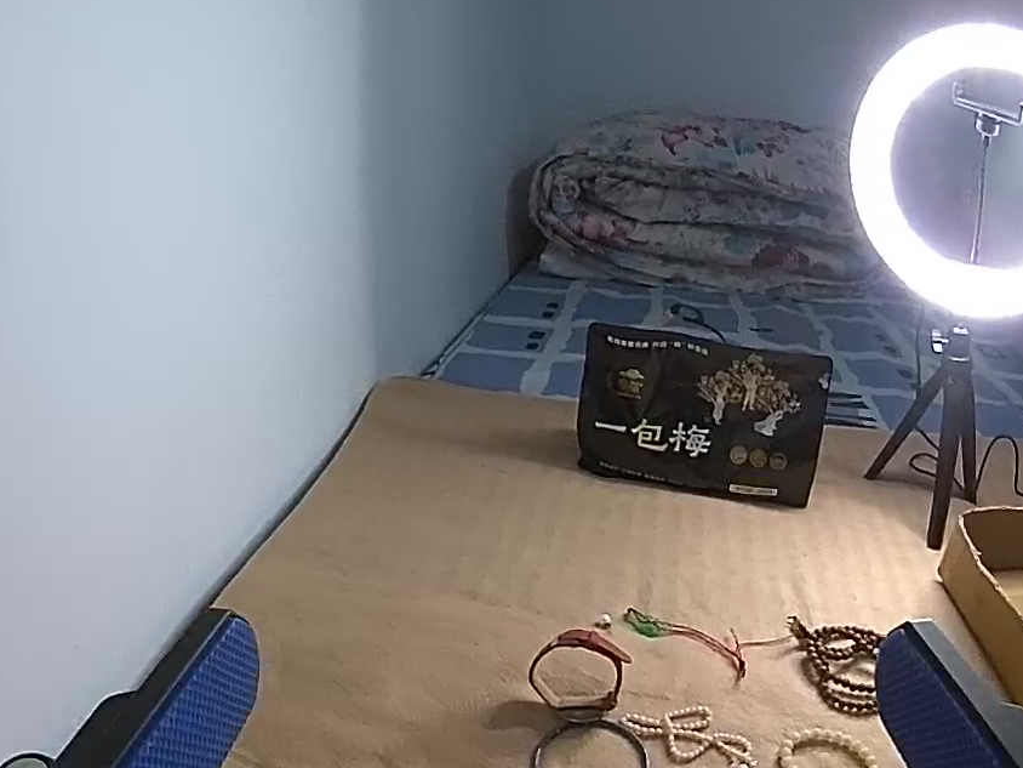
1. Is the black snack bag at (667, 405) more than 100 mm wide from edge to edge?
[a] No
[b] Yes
b
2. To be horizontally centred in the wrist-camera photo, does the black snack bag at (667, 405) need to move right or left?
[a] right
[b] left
b
